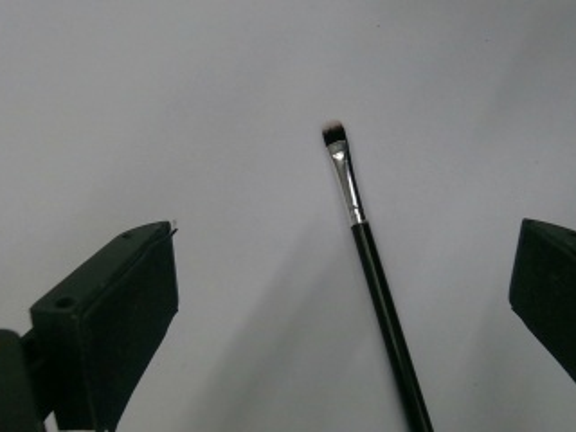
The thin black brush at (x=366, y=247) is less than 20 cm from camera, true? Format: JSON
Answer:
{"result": true}
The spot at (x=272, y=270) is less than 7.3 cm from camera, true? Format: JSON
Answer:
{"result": false}
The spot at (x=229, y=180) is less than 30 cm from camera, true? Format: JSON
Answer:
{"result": true}
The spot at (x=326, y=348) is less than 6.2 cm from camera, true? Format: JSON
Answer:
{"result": false}
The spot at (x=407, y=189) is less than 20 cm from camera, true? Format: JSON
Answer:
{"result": true}
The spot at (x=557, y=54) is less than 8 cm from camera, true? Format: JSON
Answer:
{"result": false}
